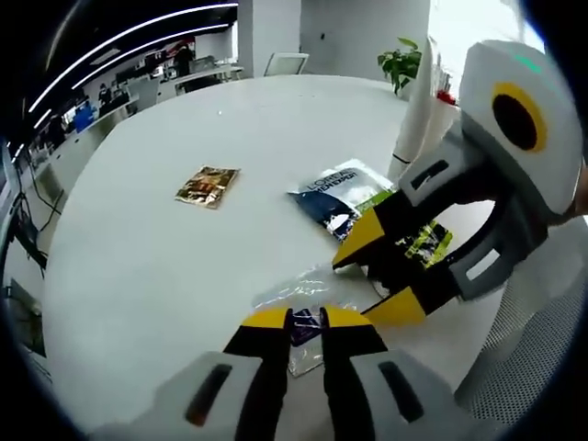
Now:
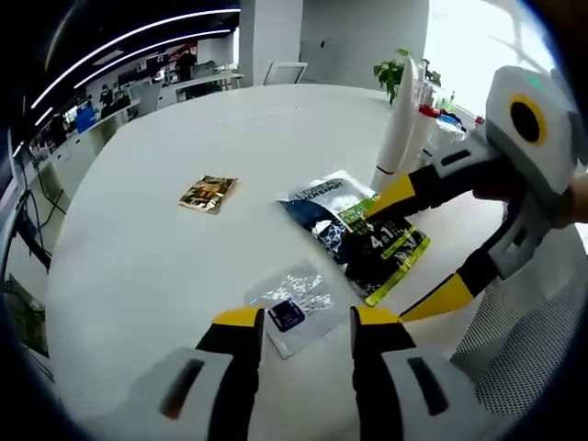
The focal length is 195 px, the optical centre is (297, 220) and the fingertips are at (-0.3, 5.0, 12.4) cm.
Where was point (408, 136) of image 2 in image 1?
[426, 124]
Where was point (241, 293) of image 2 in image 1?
[249, 297]
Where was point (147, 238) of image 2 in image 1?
[142, 238]
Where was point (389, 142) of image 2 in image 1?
[407, 131]
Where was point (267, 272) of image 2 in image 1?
[278, 273]
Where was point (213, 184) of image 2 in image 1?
[213, 175]
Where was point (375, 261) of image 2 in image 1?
[398, 260]
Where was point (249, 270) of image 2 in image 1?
[257, 273]
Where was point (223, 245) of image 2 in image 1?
[226, 244]
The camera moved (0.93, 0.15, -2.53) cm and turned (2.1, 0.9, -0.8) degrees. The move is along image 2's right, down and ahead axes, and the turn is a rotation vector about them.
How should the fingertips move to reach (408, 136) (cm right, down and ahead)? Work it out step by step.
Match in image 1: (426, 124)
Lens distortion: too large to triangulate
Depth by eye ≈ 19.1 cm
Right of the camera ≈ 13.3 cm
Down from the camera ≈ -10.1 cm
From the fingertips = (right, down, depth) - fingertips = (13.3, -10.1, 19.1) - (-0.3, 5.0, 12.4) = (13.6, -15.1, 6.7) cm
Between the fingers? no
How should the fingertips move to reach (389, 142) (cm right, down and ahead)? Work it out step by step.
Match in image 1: (407, 131)
Lens distortion: too large to triangulate
Depth by eye ≈ 20.8 cm
Right of the camera ≈ 11.3 cm
Down from the camera ≈ -9.6 cm
From the fingertips = (right, down, depth) - fingertips = (11.3, -9.6, 20.8) - (-0.3, 5.0, 12.4) = (11.6, -14.6, 8.4) cm
Between the fingers? no
